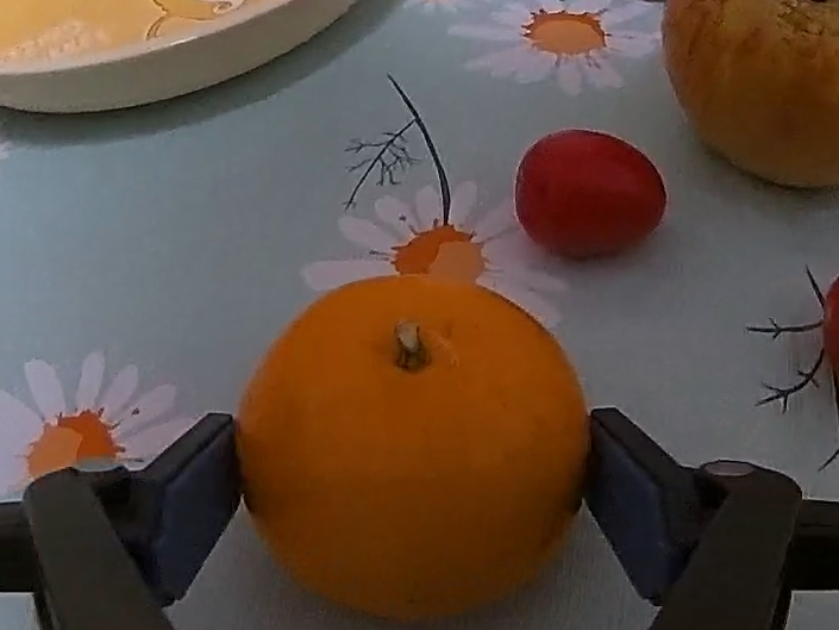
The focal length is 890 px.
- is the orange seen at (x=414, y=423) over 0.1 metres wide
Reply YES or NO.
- NO
